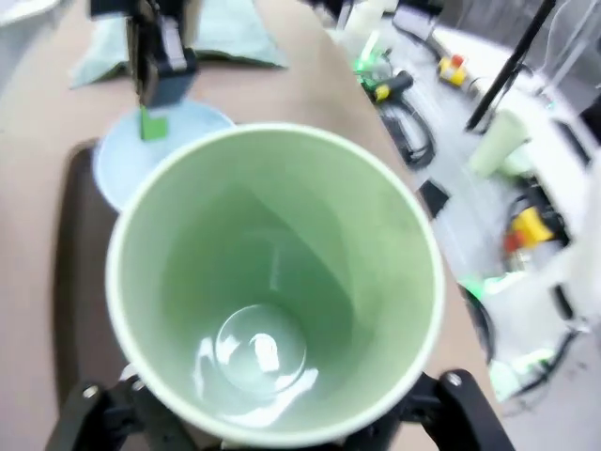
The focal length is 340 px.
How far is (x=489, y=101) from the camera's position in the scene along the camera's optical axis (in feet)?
1.97

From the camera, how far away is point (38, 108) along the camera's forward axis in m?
0.40

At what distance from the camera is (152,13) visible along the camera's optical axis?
0.17 meters

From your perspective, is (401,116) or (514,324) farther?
(401,116)

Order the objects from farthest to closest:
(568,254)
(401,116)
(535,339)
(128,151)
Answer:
(401,116)
(535,339)
(568,254)
(128,151)

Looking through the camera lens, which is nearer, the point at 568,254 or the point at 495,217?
the point at 568,254

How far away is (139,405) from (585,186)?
1139 mm

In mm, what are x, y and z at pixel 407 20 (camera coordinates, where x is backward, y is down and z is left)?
(-1949, -1467, -786)

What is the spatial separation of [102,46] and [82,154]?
25.4 cm

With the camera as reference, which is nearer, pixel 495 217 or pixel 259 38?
pixel 259 38

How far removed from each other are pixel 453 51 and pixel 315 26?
23.18 inches

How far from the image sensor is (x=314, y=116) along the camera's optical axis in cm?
48.3

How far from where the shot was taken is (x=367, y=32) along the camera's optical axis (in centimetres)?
78.1

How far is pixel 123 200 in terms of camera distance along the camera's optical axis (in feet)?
0.72

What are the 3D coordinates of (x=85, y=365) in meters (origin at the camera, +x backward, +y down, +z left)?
(-0.261, 0.124, 0.194)

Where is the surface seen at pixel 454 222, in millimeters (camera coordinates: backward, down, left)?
(-629, -21, -322)

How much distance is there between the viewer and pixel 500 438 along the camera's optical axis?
0.219 feet

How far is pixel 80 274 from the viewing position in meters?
0.30

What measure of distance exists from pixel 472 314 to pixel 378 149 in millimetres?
300

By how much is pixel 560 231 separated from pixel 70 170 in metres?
0.96

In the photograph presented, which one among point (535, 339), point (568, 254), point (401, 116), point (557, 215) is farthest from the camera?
point (401, 116)

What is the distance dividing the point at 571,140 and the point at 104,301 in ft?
4.35

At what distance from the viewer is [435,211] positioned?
61.2 centimetres
